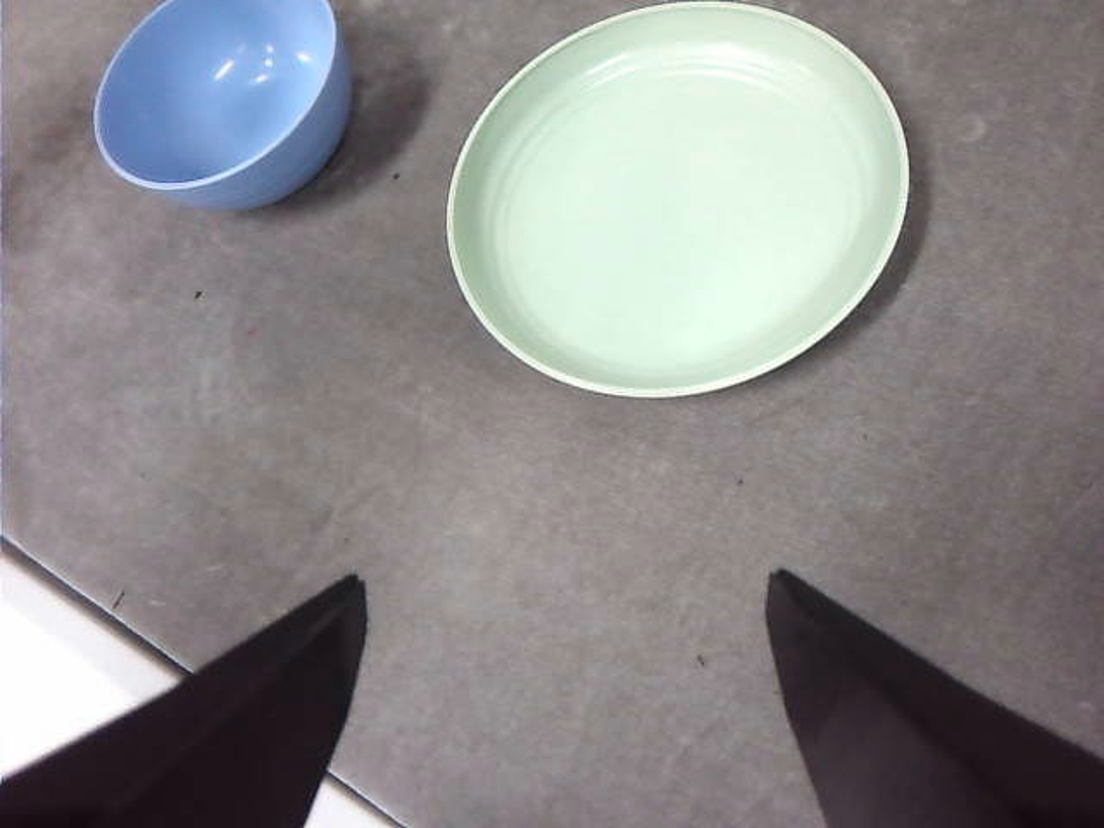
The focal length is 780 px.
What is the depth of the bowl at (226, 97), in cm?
40.7
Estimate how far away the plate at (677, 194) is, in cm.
33.4
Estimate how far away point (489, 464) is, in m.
0.343
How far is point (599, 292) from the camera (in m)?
0.356
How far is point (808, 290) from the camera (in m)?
0.332
